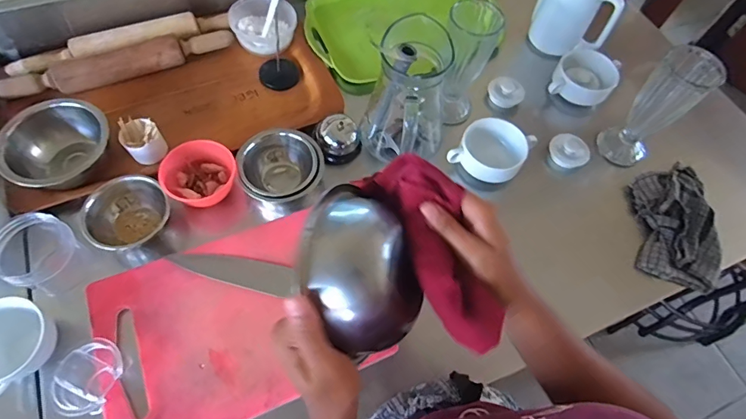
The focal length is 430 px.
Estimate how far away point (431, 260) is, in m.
0.300
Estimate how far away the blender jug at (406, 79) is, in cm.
62.1
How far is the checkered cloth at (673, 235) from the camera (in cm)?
68.7
